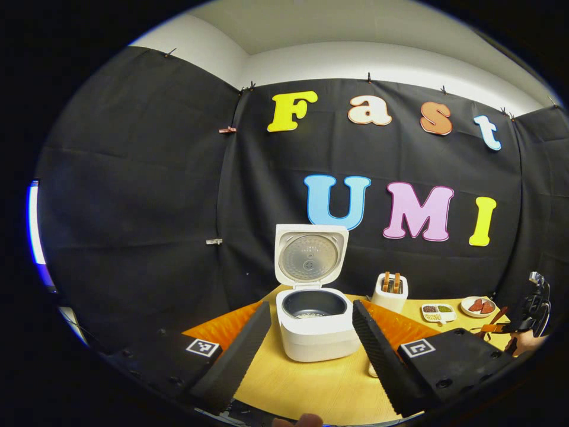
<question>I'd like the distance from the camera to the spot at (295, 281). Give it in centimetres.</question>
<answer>approx. 61.7 centimetres</answer>
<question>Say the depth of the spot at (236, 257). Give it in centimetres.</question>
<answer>approx. 108.2 centimetres</answer>
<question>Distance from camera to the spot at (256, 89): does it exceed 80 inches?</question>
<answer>no</answer>
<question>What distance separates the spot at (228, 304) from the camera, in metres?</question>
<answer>approx. 1.083 metres</answer>
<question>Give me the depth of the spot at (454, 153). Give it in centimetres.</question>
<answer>approx. 61.2 centimetres</answer>
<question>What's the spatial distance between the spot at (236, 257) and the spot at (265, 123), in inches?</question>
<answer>approx. 36.0 inches</answer>
